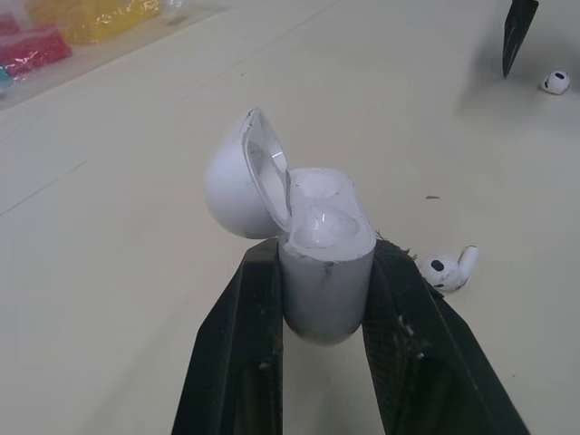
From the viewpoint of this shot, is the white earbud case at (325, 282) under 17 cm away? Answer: yep
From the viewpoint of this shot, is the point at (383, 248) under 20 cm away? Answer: yep
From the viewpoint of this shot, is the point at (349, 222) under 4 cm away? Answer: nope
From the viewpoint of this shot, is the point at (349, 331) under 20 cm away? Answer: yep
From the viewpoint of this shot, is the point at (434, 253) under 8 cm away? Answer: nope
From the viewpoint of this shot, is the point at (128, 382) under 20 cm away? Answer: yep
